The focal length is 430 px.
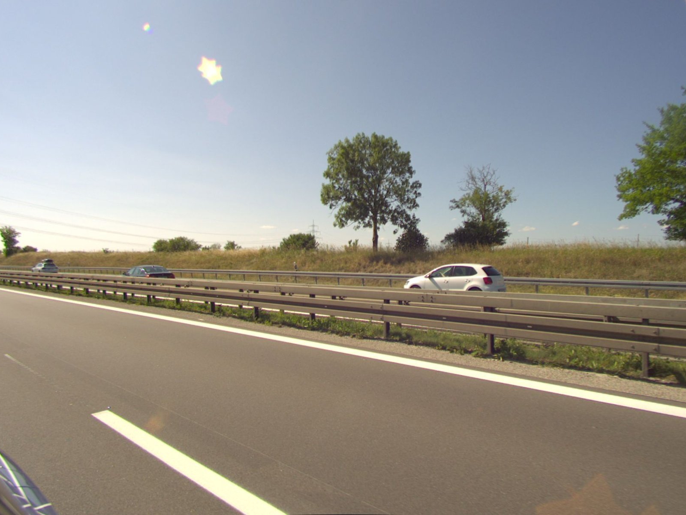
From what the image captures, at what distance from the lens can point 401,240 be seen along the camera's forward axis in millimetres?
34511

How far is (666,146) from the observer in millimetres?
22962

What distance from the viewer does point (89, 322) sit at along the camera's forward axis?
10.9 m

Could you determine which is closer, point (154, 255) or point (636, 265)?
point (636, 265)

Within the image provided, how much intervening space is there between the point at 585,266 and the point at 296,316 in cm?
1702

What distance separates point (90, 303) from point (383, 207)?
68.2 feet

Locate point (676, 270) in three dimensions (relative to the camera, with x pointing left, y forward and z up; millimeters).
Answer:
(-14542, 18488, -549)

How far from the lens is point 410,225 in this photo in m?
30.8

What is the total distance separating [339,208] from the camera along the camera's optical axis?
3300cm

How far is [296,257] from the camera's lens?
37036mm

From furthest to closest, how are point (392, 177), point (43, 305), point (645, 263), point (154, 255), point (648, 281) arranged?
1. point (154, 255)
2. point (392, 177)
3. point (645, 263)
4. point (648, 281)
5. point (43, 305)

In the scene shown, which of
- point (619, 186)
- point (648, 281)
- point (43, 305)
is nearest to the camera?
point (43, 305)

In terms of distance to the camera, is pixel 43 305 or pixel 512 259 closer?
pixel 43 305

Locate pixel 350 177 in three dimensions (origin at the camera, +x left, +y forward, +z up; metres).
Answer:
(-0.57, 30.43, 5.53)

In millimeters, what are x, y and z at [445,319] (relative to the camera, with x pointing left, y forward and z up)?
(-1629, 6807, -969)

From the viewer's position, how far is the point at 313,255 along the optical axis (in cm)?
3721

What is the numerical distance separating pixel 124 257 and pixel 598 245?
63.6m

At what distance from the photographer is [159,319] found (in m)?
11.3

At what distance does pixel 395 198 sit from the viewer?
31.9 m

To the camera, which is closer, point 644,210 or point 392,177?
point 644,210

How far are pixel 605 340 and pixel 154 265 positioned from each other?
54.7 m

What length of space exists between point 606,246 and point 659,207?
123 inches

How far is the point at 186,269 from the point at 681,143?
140 feet
